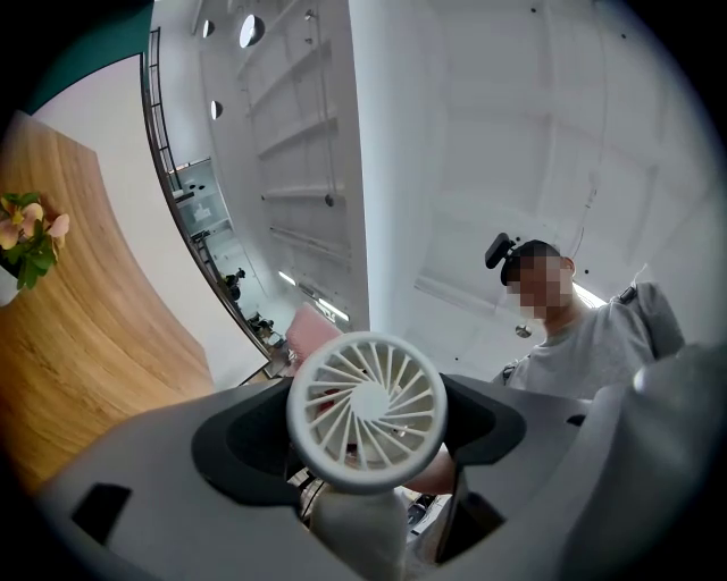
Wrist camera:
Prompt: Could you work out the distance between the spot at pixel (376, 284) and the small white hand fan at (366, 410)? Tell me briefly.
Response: Just about 1.97 m.

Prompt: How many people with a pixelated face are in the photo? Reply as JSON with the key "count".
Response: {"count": 1}

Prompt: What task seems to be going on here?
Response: A small white handheld fan seems to be being picked up or held with the gripper.

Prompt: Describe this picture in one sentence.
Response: A fisheye view from a gripper shows a small white fan up close, with a wooden surface and flowers on the left and a person with a blurred face, wearing a head-mounted device, on the right.

